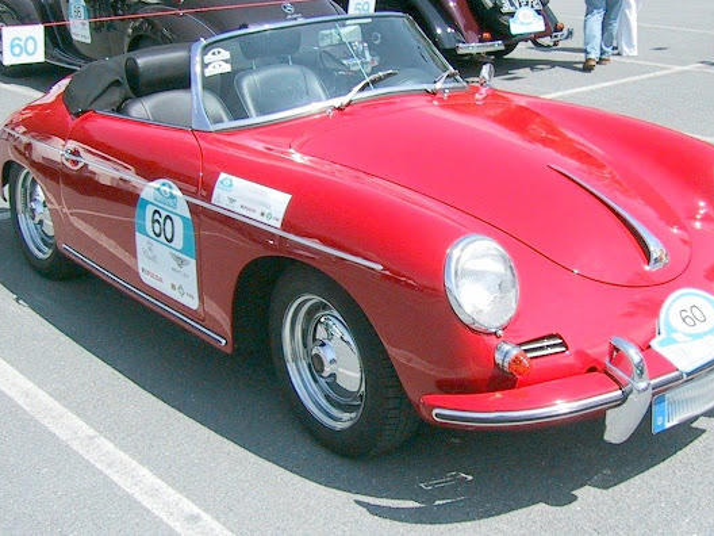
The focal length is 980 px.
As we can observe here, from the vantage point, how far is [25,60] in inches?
280

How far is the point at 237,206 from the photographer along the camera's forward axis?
3479mm

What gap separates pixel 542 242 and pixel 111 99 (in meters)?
2.37

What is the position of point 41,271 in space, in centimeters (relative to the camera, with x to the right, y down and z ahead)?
(-164, 2, 511)

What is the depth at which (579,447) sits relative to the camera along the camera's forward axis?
133 inches

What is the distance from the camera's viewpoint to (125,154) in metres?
4.08

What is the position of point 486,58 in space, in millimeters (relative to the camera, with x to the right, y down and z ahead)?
(1458, -2359, 10986)

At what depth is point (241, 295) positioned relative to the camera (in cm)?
358

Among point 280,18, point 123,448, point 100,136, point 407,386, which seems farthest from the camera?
point 280,18

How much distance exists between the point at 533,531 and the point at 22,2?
9.05 metres

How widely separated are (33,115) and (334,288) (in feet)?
8.24

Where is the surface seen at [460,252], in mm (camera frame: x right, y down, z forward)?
(305, -46, 2867)

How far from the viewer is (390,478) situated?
10.7 ft

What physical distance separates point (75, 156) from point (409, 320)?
7.17 ft

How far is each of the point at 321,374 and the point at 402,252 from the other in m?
0.73

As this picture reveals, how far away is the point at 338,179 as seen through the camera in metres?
3.31

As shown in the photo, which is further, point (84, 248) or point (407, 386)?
point (84, 248)

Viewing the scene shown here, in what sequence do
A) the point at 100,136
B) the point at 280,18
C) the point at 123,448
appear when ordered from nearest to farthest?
the point at 123,448 < the point at 100,136 < the point at 280,18

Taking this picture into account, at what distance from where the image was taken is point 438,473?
10.8 feet

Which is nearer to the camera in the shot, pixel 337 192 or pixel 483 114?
pixel 337 192

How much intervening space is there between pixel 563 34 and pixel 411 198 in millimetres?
8022

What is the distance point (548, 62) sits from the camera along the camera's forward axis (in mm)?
10893

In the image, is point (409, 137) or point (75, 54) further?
point (75, 54)
